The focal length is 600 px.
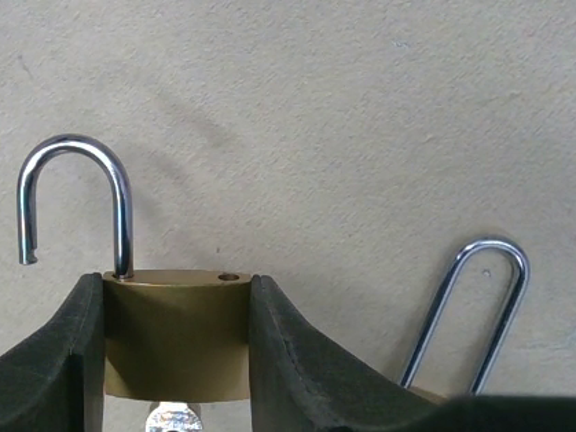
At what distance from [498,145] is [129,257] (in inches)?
4.24

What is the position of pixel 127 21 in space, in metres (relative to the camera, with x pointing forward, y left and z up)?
(0.166, 0.046, 0.055)

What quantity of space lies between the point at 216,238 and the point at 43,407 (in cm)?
11.6

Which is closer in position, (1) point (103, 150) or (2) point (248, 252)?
(1) point (103, 150)

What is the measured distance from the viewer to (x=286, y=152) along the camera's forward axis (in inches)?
6.97

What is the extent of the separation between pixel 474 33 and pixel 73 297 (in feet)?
0.414

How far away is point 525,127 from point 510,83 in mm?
13

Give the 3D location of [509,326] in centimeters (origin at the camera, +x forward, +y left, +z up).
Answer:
(19.0, -6.5, -3.3)

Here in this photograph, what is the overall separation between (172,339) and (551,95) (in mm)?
122

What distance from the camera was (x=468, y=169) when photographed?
181 mm

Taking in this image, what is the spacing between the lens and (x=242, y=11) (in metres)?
0.167

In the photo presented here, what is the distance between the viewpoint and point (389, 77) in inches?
6.83

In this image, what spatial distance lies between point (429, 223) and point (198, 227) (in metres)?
0.068

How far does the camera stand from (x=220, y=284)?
0.462ft

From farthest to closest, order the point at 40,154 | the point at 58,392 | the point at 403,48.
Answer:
the point at 403,48
the point at 40,154
the point at 58,392

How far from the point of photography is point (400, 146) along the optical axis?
17.8 centimetres

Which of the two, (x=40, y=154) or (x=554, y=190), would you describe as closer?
(x=40, y=154)

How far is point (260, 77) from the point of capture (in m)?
0.172

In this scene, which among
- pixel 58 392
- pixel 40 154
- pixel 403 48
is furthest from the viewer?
pixel 403 48

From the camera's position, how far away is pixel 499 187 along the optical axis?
18.3cm

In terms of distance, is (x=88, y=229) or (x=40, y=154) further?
(x=88, y=229)

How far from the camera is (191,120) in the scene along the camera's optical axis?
0.569ft

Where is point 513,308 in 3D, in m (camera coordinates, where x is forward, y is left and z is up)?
(0.189, -0.065, -0.028)
